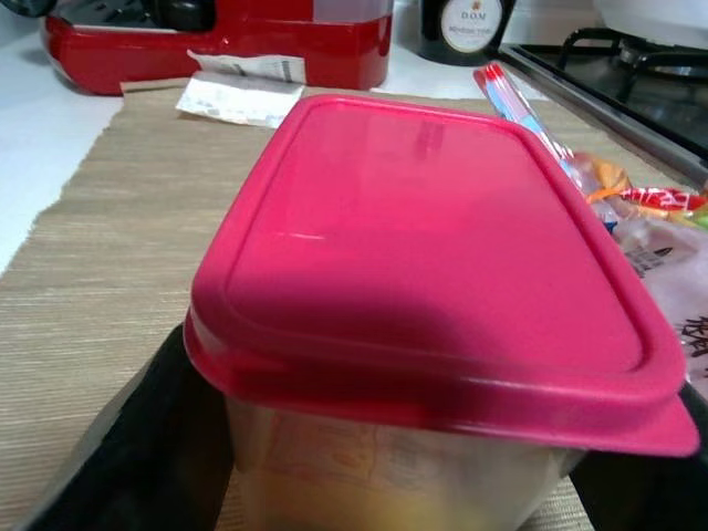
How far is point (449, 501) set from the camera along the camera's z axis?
0.234ft

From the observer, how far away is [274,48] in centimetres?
30.4

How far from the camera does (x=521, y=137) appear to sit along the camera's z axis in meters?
0.11

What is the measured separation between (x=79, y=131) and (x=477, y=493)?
0.29m

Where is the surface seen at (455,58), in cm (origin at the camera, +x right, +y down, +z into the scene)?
(9.8, -20.9, 43.9)

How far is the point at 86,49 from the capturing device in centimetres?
28.9

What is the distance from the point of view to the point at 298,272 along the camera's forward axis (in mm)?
61

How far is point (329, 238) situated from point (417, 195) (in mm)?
21

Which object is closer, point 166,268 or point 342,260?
point 342,260

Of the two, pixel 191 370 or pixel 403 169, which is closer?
pixel 191 370

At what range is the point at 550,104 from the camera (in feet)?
1.24

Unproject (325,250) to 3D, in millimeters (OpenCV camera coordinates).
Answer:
(-4, -3, 65)

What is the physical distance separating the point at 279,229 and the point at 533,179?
0.05 m

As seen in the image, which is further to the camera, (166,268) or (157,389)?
(166,268)

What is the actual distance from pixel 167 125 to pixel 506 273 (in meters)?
0.27

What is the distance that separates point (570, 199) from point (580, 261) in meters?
0.02

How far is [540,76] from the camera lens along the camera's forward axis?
1.368 feet

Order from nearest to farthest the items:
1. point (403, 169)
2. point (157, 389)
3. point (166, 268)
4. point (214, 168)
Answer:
1. point (157, 389)
2. point (403, 169)
3. point (166, 268)
4. point (214, 168)

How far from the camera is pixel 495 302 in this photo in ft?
0.20

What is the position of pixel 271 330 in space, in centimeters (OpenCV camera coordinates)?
(-1.0, 0.7, 5.4)

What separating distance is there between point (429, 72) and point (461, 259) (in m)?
0.41

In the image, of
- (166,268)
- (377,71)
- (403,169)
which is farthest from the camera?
(377,71)

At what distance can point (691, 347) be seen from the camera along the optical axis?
0.11m
